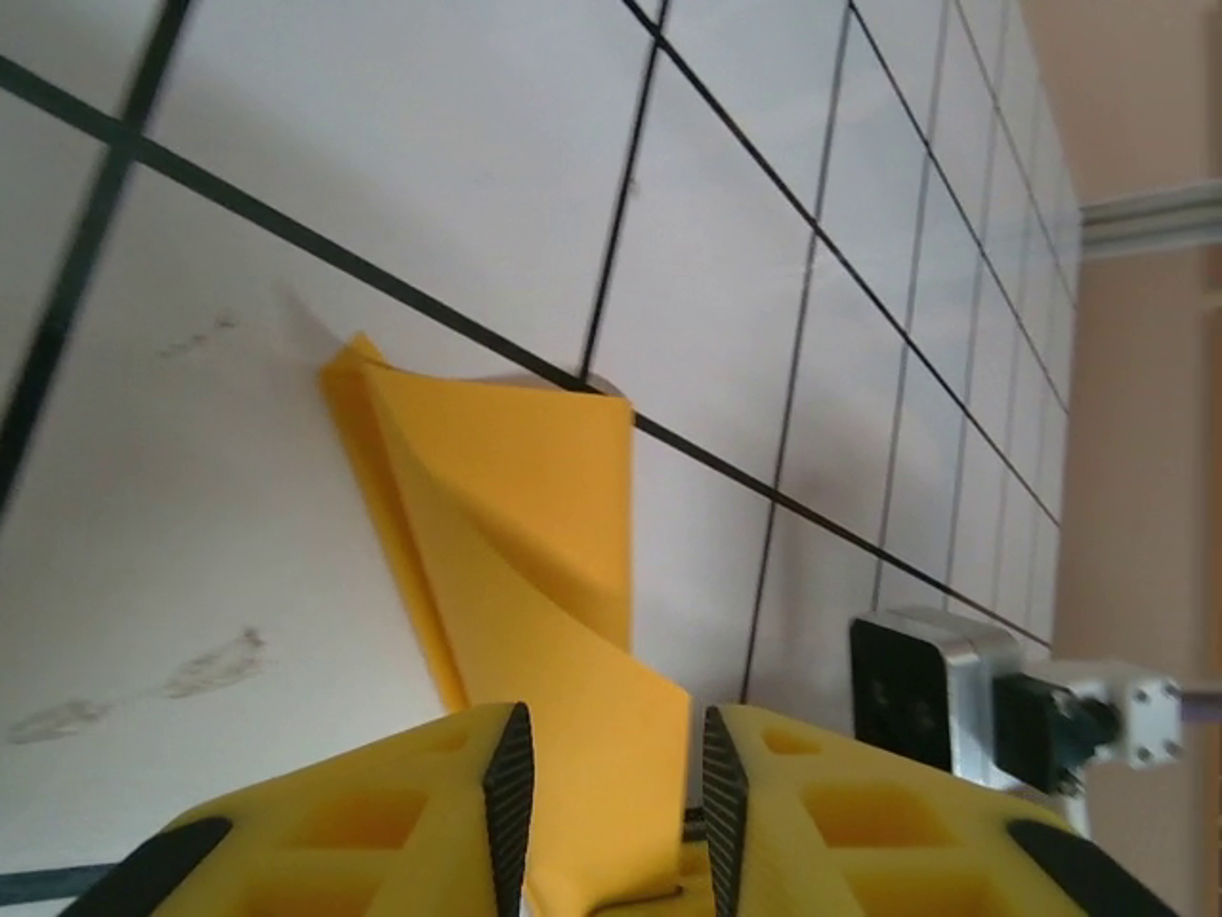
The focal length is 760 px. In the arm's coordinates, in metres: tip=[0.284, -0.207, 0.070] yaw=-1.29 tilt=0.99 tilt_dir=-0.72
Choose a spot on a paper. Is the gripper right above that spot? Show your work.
Paper: at (535, 516)
Where the gripper would land: (341, 659)
Error right in the image ≈ 0.046 m
Error up in the image ≈ 0.023 m
Image right, in the arm's axes = (cos(yaw), sin(yaw)) = (cos(-1.29), sin(-1.29)) = (0.277, -0.961)
Image up, in the arm's axes = (-sin(yaw), cos(yaw)) = (0.961, 0.277)
Move = error right × image right + error up × image up = 0.046 × (0.277, -0.961) + 0.023 × (0.961, 0.277) = (0.035, -0.038) m
Target = tip + move = (0.284, -0.207) + (0.035, -0.038) = (0.319, -0.245) m
Distance to move = √(0.035² + (-0.038)²) = 0.052 m
Lined up (within 0.02 m)? 0.052 ≥ 0.02, so no
